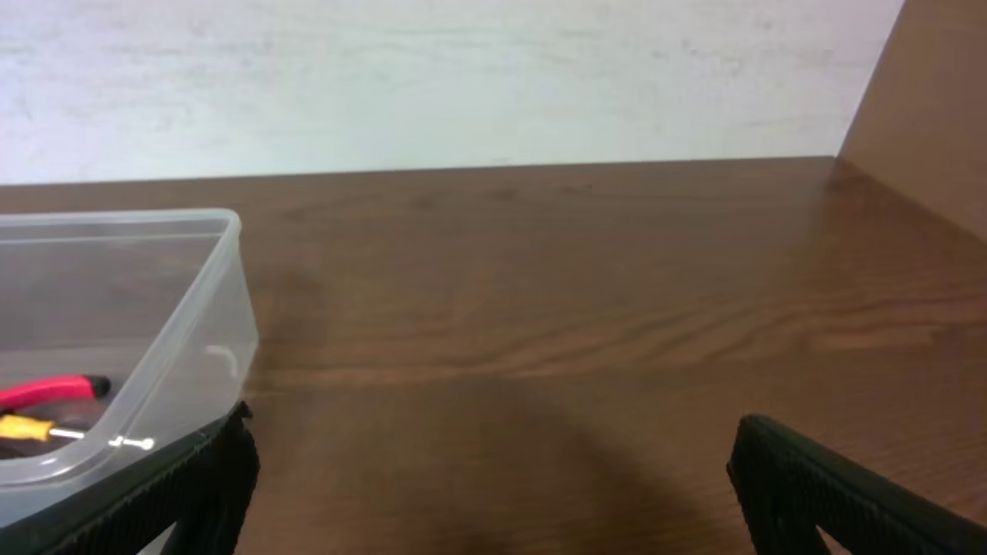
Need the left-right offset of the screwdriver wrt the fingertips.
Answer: Left: 246 millimeters
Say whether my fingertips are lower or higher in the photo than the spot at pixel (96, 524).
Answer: Higher
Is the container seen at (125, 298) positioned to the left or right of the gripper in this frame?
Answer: Left
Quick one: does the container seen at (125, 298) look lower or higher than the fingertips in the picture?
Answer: Higher
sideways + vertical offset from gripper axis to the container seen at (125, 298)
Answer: Left: 245 millimeters, down: 81 millimeters
